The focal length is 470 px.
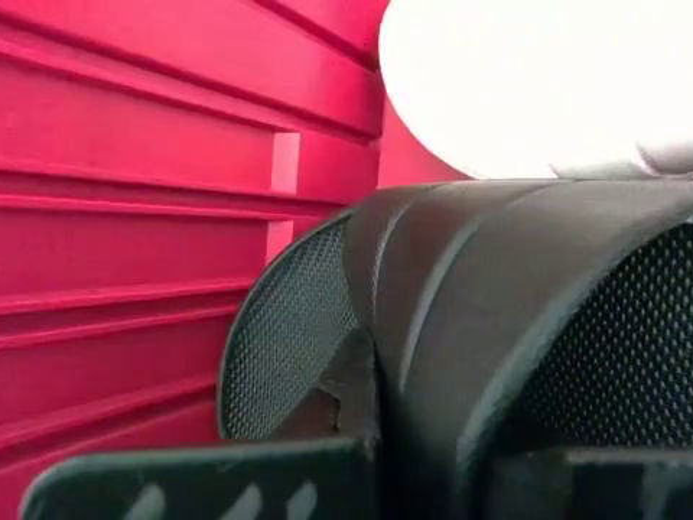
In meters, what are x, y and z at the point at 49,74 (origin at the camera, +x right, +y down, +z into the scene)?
(-0.069, -0.043, 0.108)

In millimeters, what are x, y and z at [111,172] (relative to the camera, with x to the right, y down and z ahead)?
(-60, -22, 119)

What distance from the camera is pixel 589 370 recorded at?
0.105 metres

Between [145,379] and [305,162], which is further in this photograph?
[305,162]

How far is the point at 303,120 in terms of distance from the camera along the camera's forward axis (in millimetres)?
172

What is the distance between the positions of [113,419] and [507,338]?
0.114m

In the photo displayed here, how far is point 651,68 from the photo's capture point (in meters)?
0.135

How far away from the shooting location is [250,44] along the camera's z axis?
0.147m

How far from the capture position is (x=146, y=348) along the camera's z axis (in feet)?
0.440

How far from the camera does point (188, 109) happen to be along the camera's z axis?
0.135m

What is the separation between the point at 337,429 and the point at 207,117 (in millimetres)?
111

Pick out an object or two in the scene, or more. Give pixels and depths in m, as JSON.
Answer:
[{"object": "wide strap", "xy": [456, 332], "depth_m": 0.069}, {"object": "pink slide", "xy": [572, 72], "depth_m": 0.148}]

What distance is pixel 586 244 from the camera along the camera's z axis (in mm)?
60

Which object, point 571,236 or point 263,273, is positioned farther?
point 263,273

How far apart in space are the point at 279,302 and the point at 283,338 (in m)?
0.011

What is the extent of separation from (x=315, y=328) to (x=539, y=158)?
92 mm

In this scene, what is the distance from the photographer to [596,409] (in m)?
0.105

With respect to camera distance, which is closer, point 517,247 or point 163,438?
point 517,247
